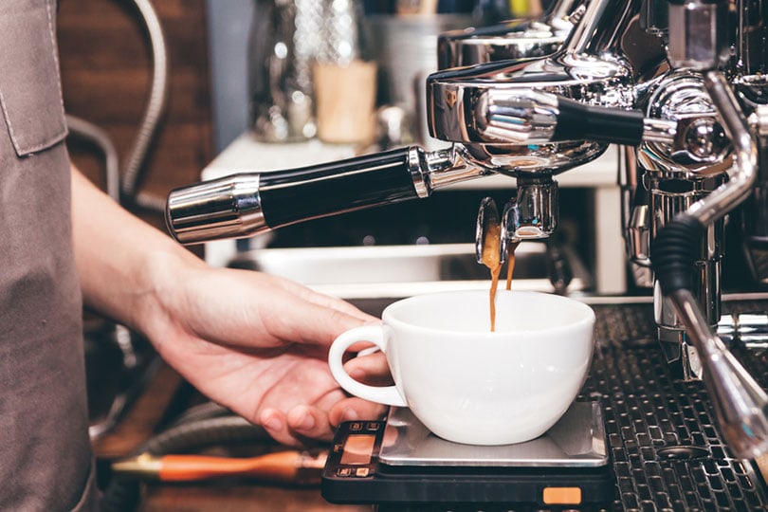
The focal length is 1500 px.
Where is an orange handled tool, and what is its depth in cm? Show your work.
Pixel: (228, 467)
Edge pixels: (112, 467), (324, 464)
Span in the image = √((324 - 112)² + (467 - 464)²) = 212 px
True span ≈ 12.8 cm
Depth = focal length × true span / span in the image = 1500 × 12.8 / 212 = 90.6 cm
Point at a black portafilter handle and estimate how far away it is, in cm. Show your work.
Pixel: (293, 195)
Edge pixels: (166, 220), (420, 171)
Span in the image = √((420 - 166)² + (220 - 171)²) = 259 px
True span ≈ 12.5 cm
Depth = focal length × true span / span in the image = 1500 × 12.5 / 259 = 72.4 cm
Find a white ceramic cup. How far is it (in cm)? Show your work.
Pixel: (478, 362)
Edge pixels: (330, 364), (590, 362)
Span in the image = √((590 - 330)² + (364 - 362)²) = 260 px
True span ≈ 12.0 cm
Depth = focal length × true span / span in the image = 1500 × 12.0 / 260 = 69.2 cm
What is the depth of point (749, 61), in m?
0.70
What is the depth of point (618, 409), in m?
0.76
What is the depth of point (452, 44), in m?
0.87
